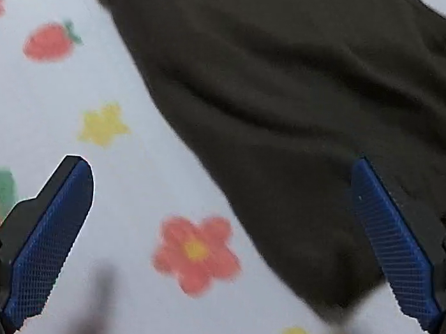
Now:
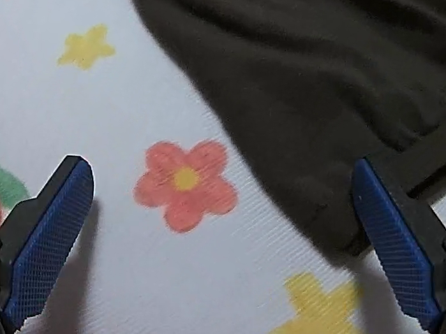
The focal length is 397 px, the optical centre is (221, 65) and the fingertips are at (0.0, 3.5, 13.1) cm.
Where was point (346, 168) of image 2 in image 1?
[338, 235]
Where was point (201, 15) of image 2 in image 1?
[208, 100]
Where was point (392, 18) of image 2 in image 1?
[382, 99]
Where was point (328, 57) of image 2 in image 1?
[323, 140]
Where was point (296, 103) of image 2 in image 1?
[293, 185]
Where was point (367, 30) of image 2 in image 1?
[359, 113]
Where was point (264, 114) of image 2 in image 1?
[265, 195]
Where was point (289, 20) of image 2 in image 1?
[289, 106]
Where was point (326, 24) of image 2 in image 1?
[321, 108]
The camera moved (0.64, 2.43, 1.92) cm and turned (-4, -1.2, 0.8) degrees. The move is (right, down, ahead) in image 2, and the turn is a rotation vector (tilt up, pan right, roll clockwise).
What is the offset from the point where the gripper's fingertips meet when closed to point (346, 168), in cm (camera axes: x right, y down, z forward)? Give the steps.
In image 1: (338, 235)
Lens distortion: too large to triangulate
Depth by eye ~ 12.7 cm
Right of the camera ~ 4.3 cm
Down from the camera ~ 3.5 cm
Offset = (right, down, depth) - fingertips = (4.3, 3.5, 12.7) - (0.0, 3.5, 13.1) = (4.3, 0.0, -0.4) cm
Between the fingers? maybe
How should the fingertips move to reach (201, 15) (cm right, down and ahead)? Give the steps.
In image 1: (208, 100)
Lens distortion: small
Without the rotation = (208, 100) rotated by (4, 1.2, -0.8) degrees = (217, 72)
Parallax in y = 72 - 15 = 57 px
Pixels from centre = 72 - 65 = 7 px
Depth = (focal length * move down - pixels from centre * move ahead) / parallax = (397 * 2.43 - 7 * 1.92) / 57 = (964.71 - 13.44) / 57 = 951.27 / 57 = 16.7 cm
Right of the camera = (x - centre x) * depth / focal length = (201 - 221) * 16.7 / 397 = -0.8 cm
Down from the camera = (y - centre y) * depth / focal length = (15 - 65) * 16.7 / 397 = -2.1 cm
Offset = (right, down, depth) - fingertips = (-0.8, -2.1, 16.7) - (0.0, 3.5, 13.1) = (-0.8, -5.6, 3.6) cm
Between the fingers? no
